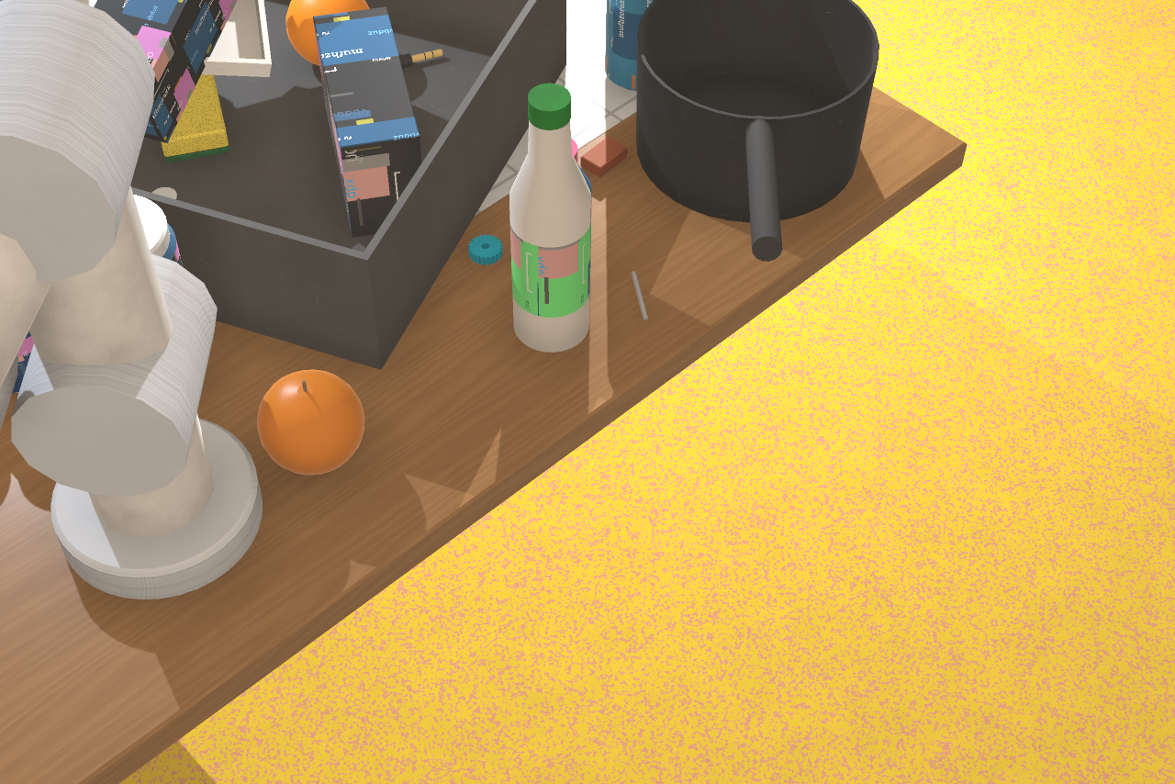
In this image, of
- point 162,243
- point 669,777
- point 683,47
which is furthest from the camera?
point 669,777

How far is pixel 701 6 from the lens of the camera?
4.859ft

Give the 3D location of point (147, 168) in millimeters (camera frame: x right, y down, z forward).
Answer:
(-378, -192, 1456)

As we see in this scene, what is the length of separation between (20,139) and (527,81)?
65.3 centimetres

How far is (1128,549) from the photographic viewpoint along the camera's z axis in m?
2.090

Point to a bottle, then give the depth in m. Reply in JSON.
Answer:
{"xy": [550, 230], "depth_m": 1.228}

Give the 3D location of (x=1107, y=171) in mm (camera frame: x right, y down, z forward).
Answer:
(779, -331, 2539)

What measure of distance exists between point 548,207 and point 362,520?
0.262m

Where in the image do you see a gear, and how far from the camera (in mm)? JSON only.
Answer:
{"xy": [485, 250], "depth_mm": 1389}

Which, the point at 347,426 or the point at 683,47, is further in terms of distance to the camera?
the point at 683,47

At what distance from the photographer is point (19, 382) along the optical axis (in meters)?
1.279

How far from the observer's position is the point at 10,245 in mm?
925

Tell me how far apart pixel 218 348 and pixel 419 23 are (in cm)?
41.9

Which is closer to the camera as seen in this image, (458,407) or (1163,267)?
(458,407)

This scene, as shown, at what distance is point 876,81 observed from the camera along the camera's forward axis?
2.670 metres

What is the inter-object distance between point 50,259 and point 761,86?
0.778 m

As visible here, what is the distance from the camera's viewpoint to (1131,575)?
206.5cm

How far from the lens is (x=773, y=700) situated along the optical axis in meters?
1.947

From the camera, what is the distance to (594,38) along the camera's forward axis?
158.3 cm
